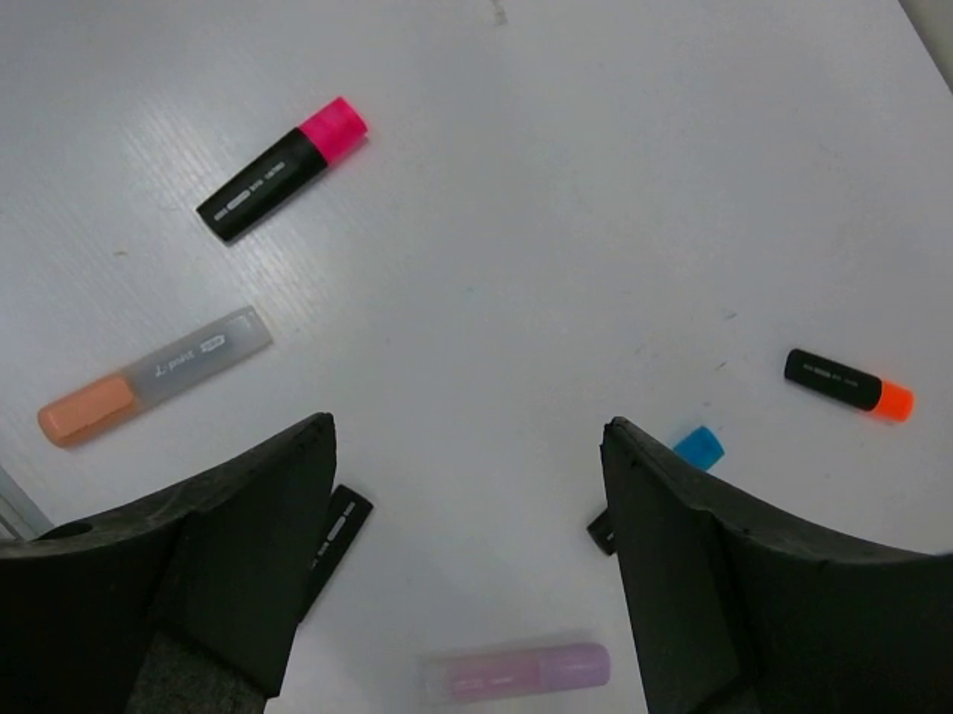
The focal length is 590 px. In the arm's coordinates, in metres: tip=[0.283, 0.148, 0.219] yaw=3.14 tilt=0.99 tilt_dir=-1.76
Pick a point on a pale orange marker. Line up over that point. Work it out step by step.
Pale orange marker: at (233, 338)
Spot straight below the gripper: (386, 416)
Error right in the image ≈ -0.085 m
Error up in the image ≈ 0.043 m
Image right, in the arm's axes = (cos(yaw), sin(yaw)) = (cos(3.14), sin(3.14)) = (-1.000, 0.002)
Image up, in the arm's axes = (-sin(yaw), cos(yaw)) = (-0.002, -1.000)
Move = error right × image right + error up × image up = -0.085 × (-1.000, 0.002) + 0.043 × (-0.002, -1.000) = (0.085, -0.043) m
Target = tip + move = (0.283, 0.148) + (0.085, -0.043) = (0.368, 0.105) m
Distance to move = √(0.085² + (-0.043)²) = 0.095 m
Lined up before moving (within 0.02 m)? 0.095 ≥ 0.02, so no
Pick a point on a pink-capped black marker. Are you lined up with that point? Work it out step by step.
Pink-capped black marker: at (316, 145)
Spot straight below the gripper: (386, 416)
Error right in the image ≈ -0.044 m
Error up in the image ≈ 0.152 m
Image right, in the arm's axes = (cos(yaw), sin(yaw)) = (cos(3.14), sin(3.14)) = (-1.000, 0.002)
Image up, in the arm's axes = (-sin(yaw), cos(yaw)) = (-0.002, -1.000)
Move = error right × image right + error up × image up = -0.044 × (-1.000, 0.002) + 0.152 × (-0.002, -1.000) = (0.044, -0.152) m
Target = tip + move = (0.283, 0.148) + (0.044, -0.152) = (0.327, -0.004) m
Distance to move = √(0.044² + (-0.152)²) = 0.158 m
Lined up (within 0.02 m)? 0.158 ≥ 0.02, so no
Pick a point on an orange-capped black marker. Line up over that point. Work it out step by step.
Orange-capped black marker: at (842, 383)
Spot straight below the gripper: (386, 416)
Error right in the image ≈ 0.323 m
Error up in the image ≈ 0.024 m
Image right, in the arm's axes = (cos(yaw), sin(yaw)) = (cos(3.14), sin(3.14)) = (-1.000, 0.002)
Image up, in the arm's axes = (-sin(yaw), cos(yaw)) = (-0.002, -1.000)
Move = error right × image right + error up × image up = 0.323 × (-1.000, 0.002) + 0.024 × (-0.002, -1.000) = (-0.323, -0.023) m
Target = tip + move = (0.283, 0.148) + (-0.323, -0.023) = (-0.040, 0.125) m
Distance to move = √((-0.323)² + (-0.023)²) = 0.324 m
Lined up before moving (within 0.02 m)? 0.324 ≥ 0.02, so no
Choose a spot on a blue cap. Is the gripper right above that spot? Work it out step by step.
Blue cap: at (700, 446)
Spot straight below the gripper: (386, 416)
Error right in the image ≈ 0.204 m
Error up in the image ≈ -0.021 m
Image right, in the arm's axes = (cos(yaw), sin(yaw)) = (cos(3.14), sin(3.14)) = (-1.000, 0.002)
Image up, in the arm's axes = (-sin(yaw), cos(yaw)) = (-0.002, -1.000)
Move = error right × image right + error up × image up = 0.204 × (-1.000, 0.002) + (-0.021) × (-0.002, -1.000) = (-0.204, 0.021) m
Target = tip + move = (0.283, 0.148) + (-0.204, 0.021) = (0.079, 0.169) m
Distance to move = √((-0.204)² + 0.021²) = 0.205 m
Lined up (within 0.02 m)? 0.205 ≥ 0.02, so no
